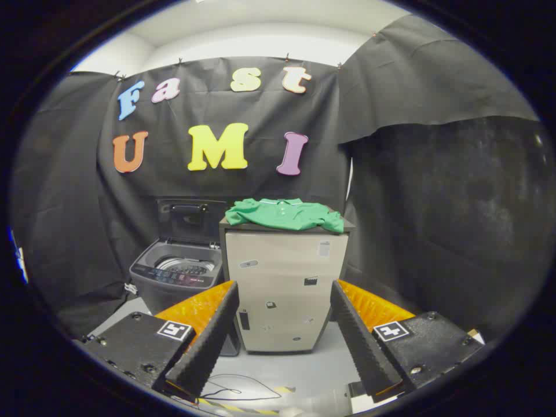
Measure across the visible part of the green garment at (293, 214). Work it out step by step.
True span ~ 33.9 cm
Edges: (228, 210), (341, 217)
Span in pixels = sqrt((341 - 228)**2 + (217 - 210)**2) = 113 px
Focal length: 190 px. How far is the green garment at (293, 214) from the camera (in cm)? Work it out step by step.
Depth = focal length * true span / span in pixels = 190 * 33.9 / 113 = 57.0 cm
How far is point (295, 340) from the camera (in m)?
0.698
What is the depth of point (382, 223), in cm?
82.5
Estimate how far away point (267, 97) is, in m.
0.927
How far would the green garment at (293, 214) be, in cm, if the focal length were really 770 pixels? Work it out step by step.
Depth = focal length * true span / span in pixels = 770 * 33.9 / 113 = 231.0 cm
